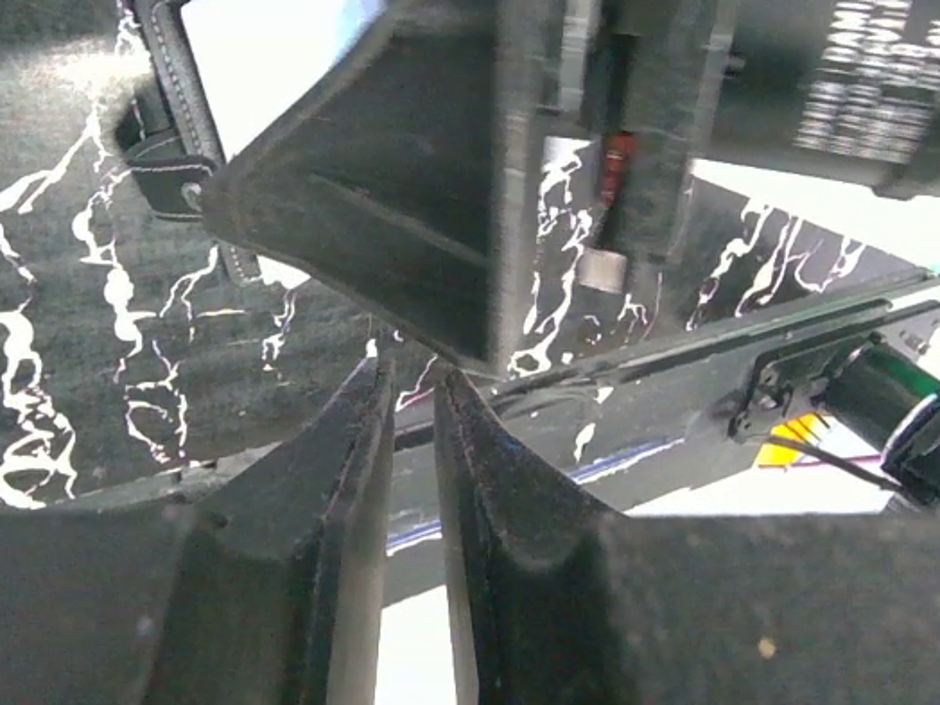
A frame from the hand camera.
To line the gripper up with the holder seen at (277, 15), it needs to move 4.0 centimetres left.
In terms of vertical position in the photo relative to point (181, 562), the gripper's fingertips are further up.
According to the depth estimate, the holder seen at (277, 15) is 22.8 centimetres from the camera.
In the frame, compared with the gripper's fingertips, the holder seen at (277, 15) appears higher.
